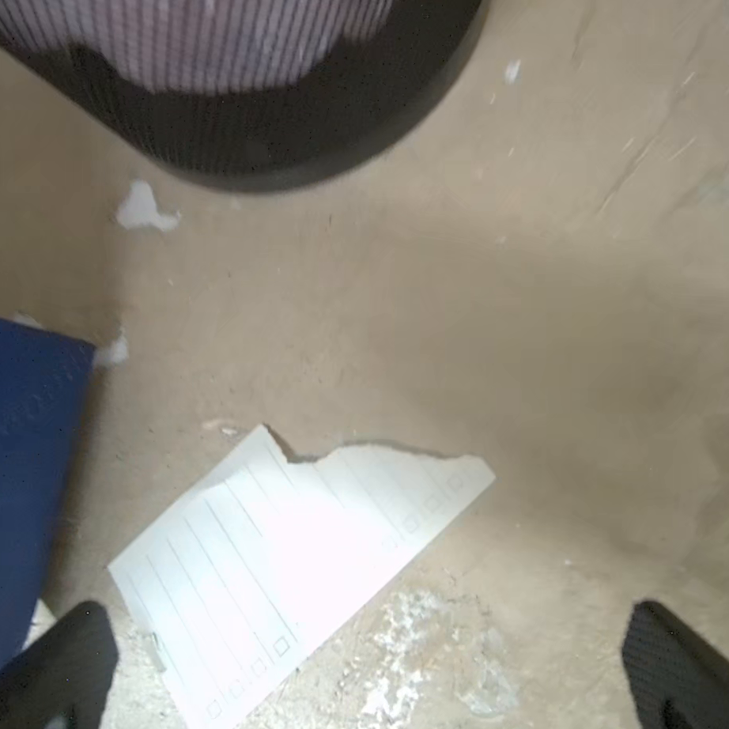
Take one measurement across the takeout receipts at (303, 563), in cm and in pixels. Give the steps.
Actual size ≈ 7.0 cm
Opposite edges: (213, 468), (353, 615)
Size in the image = √((353 − 213)² + (615 − 468)²) = 203 px
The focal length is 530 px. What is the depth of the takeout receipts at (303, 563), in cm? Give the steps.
Depth = focal length × actual size / size in the image = 530 × 7.0 / 203 = 18.3 cm
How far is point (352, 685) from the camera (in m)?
0.18
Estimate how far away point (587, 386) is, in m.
0.18
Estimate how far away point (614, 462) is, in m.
0.18
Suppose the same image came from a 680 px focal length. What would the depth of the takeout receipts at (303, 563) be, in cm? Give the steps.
Depth = focal length × actual size / size in the image = 680 × 7.0 / 203 = 23.4 cm
